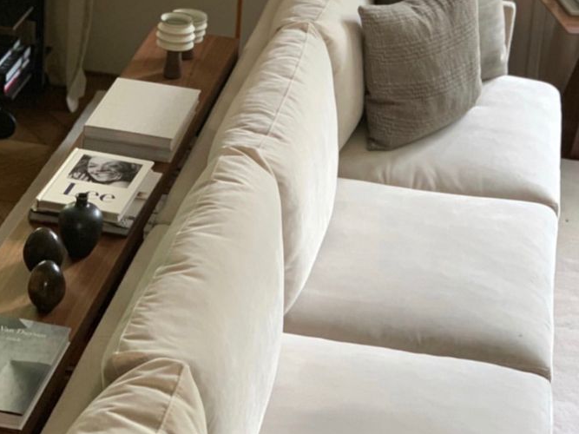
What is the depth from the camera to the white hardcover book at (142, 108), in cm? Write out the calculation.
Edges: (97, 105), (189, 121)
Real size parallel to the image plane ≈ 22.0 cm
Size in pixels = sqrt((189 - 97)^2 + (121 - 105)^2) = 93 px
Focal length ≈ 1150 px
Distance = focal length * real size / size in pixels = 1150 * 22.0 / 93 = 272.0 cm
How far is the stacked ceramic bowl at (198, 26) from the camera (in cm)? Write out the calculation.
Edges: (176, 8), (200, 43)
Real size parallel to the image plane ≈ 11.9 cm
Size in pixels = sqrt((200 - 176)^2 + (43 - 8)^2) = 42 px
Distance = focal length * real size / size in pixels = 1150 * 11.9 / 42 = 325.8 cm
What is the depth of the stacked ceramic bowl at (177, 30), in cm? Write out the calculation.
Edges: (175, 12), (175, 52)
Real size parallel to the image plane ≈ 10.4 cm
Size in pixels = 52 - 12 = 40 px
Distance = focal length * real size / size in pixels = 1150 * 10.4 / 40 = 299.0 cm
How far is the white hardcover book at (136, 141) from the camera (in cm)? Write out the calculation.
Edges: (80, 136), (189, 126)
Real size parallel to the image plane ≈ 24.9 cm
Size in pixels = sqrt((189 - 80)^2 + (136 - 126)^2) = 109 px
Distance = focal length * real size / size in pixels = 1150 * 24.9 / 109 = 262.7 cm
